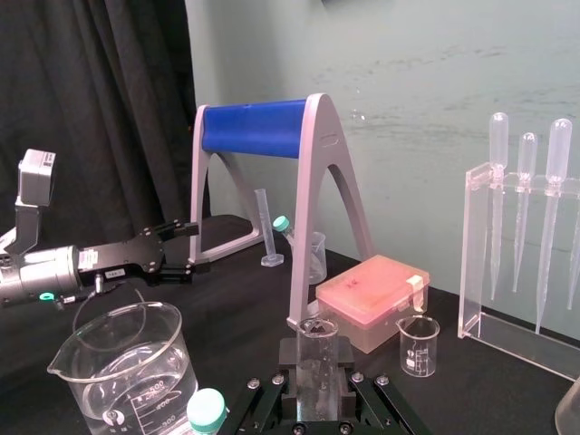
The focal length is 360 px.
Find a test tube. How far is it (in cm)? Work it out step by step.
Pixel: (317, 381)
Edges: (296, 369), (337, 369)
Span in pixels = 337 - 296 = 41 px
True span ≈ 1.7 cm
Depth = focal length * true span / span in pixels = 360 * 1.7 / 41 = 14.9 cm
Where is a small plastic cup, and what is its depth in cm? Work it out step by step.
Pixel: (420, 330)
Edges: (418, 315), (418, 376)
Span in pixels = 376 - 315 = 61 px
True span ≈ 5.9 cm
Depth = focal length * true span / span in pixels = 360 * 5.9 / 61 = 34.8 cm
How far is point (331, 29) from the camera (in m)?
0.81
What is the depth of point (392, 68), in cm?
72.3
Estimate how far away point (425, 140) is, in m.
0.72
